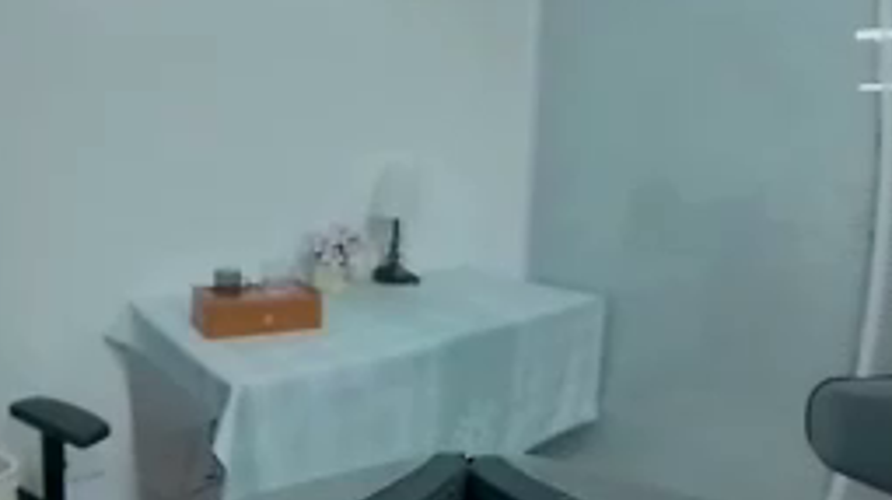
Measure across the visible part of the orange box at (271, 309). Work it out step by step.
Real span ≈ 25.2 cm
Opposite edges: (193, 313), (319, 308)
Span in the image = sqrt((319 - 193)^2 + (313 - 308)^2) = 126 px
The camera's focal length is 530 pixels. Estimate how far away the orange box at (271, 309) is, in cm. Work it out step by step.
Distance = focal length * real span / span in the image = 530 * 25.2 / 126 = 106.0 cm
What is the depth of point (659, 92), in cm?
155.9
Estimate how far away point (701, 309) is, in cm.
146.7
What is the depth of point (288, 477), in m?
0.80
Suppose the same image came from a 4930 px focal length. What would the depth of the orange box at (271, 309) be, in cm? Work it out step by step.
Distance = focal length * real span / span in the image = 4930 * 25.2 / 126 = 986.0 cm
